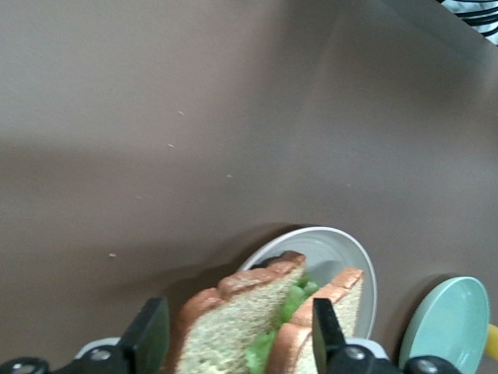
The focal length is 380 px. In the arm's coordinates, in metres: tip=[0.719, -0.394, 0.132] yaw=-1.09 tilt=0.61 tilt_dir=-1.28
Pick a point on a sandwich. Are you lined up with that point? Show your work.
Sandwich: pixel (242, 341)
Where the gripper would land if it went straight down: (141, 227)
Error right in the picture ≈ 0.054 m
Error up in the picture ≈ -0.088 m
Picture right, in the arm's axes = (cos(yaw), sin(yaw)) = (cos(-1.09), sin(-1.09)) = (0.462, -0.887)
Picture up, in the arm's axes = (-sin(yaw), cos(yaw)) = (0.887, 0.462)
Move = error right * picture right + error up * picture up = 0.054 * (0.462, -0.887) + (-0.088) * (0.887, 0.462) = (-0.053, -0.089) m
New position = tip + move = (0.719, -0.394) + (-0.053, -0.089) = (0.666, -0.483) m
Length of the move = sqrt((-0.053)^2 + (-0.089)^2) = 0.104 m
Lined up (within 0.02 m)? 0.104 >= 0.02, so no
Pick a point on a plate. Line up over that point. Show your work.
Plate: pixel (331, 250)
Where the gripper would land if it went straight down: (141, 227)
Error right in the picture ≈ 0.175 m
Error up in the picture ≈ -0.055 m
Picture right, in the arm's axes = (cos(yaw), sin(yaw)) = (cos(-1.09), sin(-1.09)) = (0.462, -0.887)
Picture up, in the arm's axes = (-sin(yaw), cos(yaw)) = (0.887, 0.462)
Move = error right * picture right + error up * picture up = 0.175 * (0.462, -0.887) + (-0.055) * (0.887, 0.462) = (0.032, -0.181) m
New position = tip + move = (0.719, -0.394) + (0.032, -0.181) = (0.751, -0.575) m
Length of the move = sqrt(0.032^2 + (-0.181)^2) = 0.184 m
Lined up already (within 0.02 m)? 0.184 >= 0.02, so no
